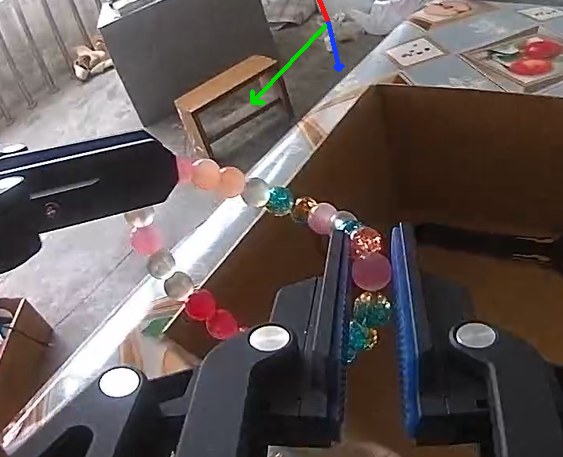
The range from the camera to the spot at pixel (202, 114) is 1.39 metres.
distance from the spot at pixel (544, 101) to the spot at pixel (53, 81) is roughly 2.55 metres
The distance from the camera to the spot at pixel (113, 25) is 1.40 metres.
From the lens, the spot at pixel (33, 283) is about 1.24 metres away.
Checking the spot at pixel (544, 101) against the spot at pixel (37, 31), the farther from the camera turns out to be the spot at pixel (37, 31).
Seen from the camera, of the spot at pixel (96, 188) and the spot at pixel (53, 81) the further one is the spot at pixel (53, 81).
